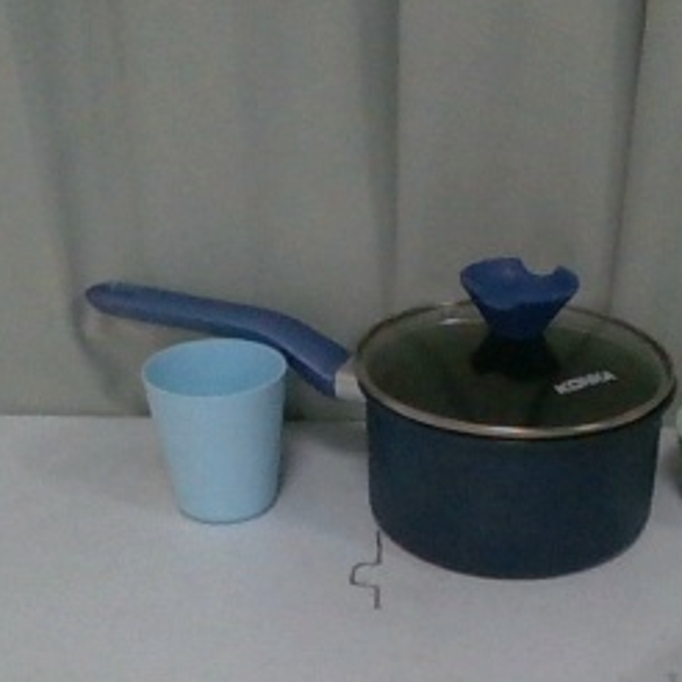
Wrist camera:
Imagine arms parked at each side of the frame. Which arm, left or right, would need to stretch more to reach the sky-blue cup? right
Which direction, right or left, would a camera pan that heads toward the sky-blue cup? left
